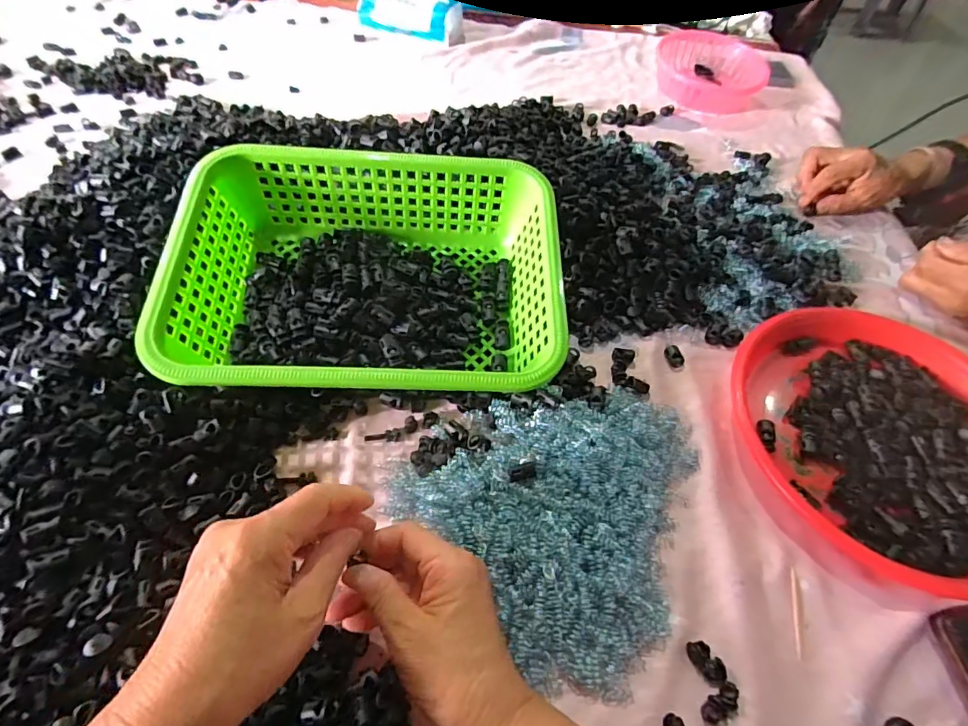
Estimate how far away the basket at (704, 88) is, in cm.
77.7
